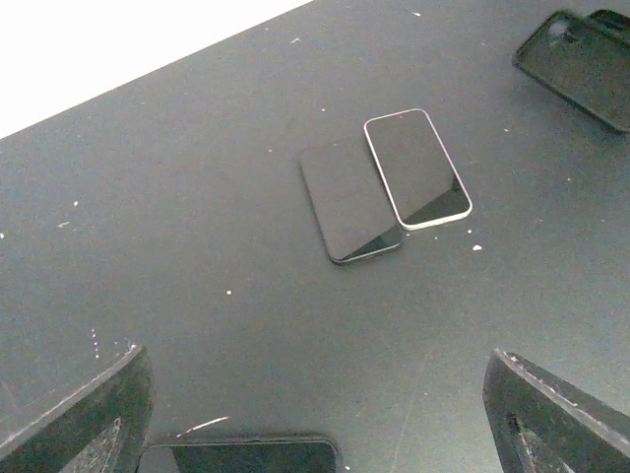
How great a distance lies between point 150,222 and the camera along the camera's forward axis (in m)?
0.411

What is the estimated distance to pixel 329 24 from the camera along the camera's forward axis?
0.557 metres

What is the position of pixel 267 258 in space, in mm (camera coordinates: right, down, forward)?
(-47, 18, 369)

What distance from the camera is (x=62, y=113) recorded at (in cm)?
53.0

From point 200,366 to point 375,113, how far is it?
0.329m

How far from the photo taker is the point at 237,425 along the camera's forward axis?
29.6 cm

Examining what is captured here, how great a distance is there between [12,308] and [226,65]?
392 millimetres

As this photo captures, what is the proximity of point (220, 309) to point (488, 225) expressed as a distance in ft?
0.847

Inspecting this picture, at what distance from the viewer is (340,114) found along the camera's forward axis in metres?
0.458

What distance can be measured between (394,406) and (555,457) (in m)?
0.236

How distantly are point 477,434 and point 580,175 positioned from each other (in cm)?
26.5

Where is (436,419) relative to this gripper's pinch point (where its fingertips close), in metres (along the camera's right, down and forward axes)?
(0.087, 0.098, 0.185)

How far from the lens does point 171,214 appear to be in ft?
1.350

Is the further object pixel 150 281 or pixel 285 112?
pixel 285 112

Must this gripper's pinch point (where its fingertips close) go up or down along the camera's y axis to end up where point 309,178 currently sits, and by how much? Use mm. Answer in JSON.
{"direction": "up", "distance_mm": 97}

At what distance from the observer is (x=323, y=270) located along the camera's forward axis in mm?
355

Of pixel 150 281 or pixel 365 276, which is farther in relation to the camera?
pixel 150 281

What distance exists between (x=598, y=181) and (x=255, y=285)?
1.114 ft

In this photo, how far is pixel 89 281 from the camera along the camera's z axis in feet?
1.250

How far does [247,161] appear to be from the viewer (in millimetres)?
438

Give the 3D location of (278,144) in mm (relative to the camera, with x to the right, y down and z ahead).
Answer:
(-44, -109, 446)

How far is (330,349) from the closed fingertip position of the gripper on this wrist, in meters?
0.229

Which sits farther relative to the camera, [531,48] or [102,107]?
[102,107]

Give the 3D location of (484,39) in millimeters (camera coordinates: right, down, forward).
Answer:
(219, -258, 496)

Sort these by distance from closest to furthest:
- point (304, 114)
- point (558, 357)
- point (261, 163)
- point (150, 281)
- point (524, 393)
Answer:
point (524, 393), point (558, 357), point (150, 281), point (261, 163), point (304, 114)

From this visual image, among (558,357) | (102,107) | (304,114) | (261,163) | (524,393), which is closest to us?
(524,393)

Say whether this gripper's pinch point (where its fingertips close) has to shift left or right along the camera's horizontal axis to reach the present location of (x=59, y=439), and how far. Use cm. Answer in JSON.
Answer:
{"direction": "left", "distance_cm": 4.3}
